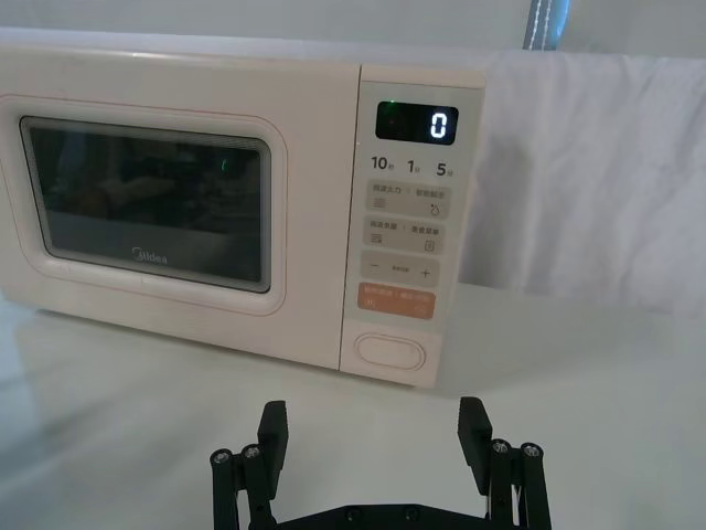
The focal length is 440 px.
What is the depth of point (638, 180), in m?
0.58
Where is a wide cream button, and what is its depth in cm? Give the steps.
Pixel: (388, 351)
Endpoints: (355, 346), (425, 357)
Span in pixels = sqrt((425 - 355)**2 + (357 - 346)**2) = 71 px
Real span ~ 5.7 cm
Distance = focal length * real span / span in pixels = 440 * 5.7 / 71 = 35.3 cm
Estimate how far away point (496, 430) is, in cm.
33.8
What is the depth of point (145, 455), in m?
0.29
